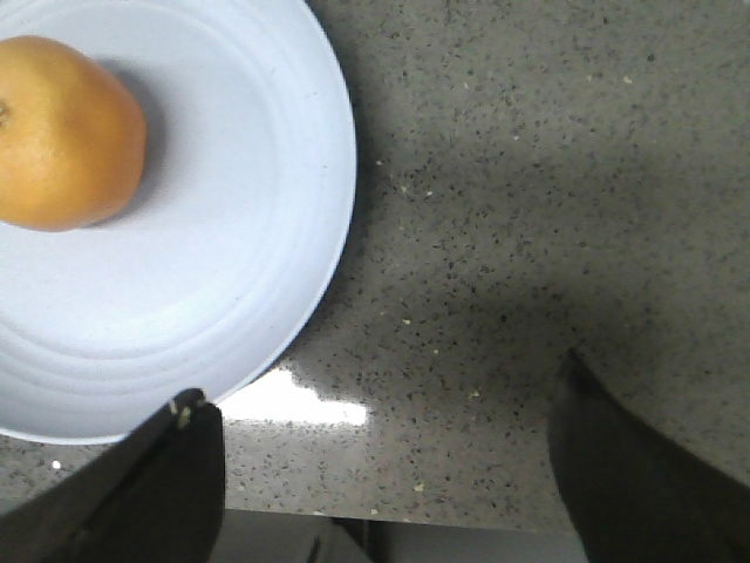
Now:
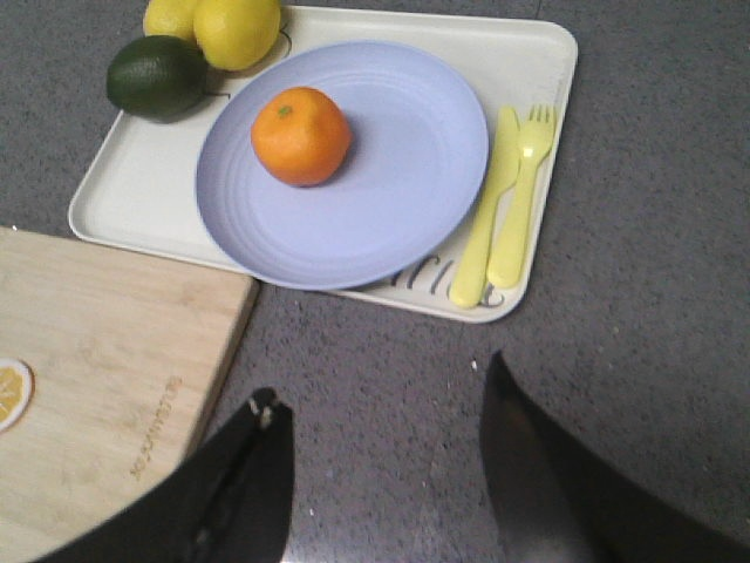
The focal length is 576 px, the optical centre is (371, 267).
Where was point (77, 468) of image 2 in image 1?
out of view
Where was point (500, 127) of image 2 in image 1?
out of view
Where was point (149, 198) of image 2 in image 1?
out of view
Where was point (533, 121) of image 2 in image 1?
out of view
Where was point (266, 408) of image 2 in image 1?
on the gripper
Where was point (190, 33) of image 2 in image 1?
out of view
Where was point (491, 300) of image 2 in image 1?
out of view
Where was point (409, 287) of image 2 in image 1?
out of view
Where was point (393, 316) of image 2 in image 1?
out of view
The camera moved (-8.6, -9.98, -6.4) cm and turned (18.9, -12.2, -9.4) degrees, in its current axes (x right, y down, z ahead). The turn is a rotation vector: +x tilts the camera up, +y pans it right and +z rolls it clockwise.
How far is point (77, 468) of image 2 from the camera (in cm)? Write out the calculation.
Match in image 1: out of view, so can't triangulate
Depth ≈ 38.9 cm
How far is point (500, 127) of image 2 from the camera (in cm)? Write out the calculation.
Match in image 1: out of view, so can't triangulate
Depth ≈ 44.2 cm
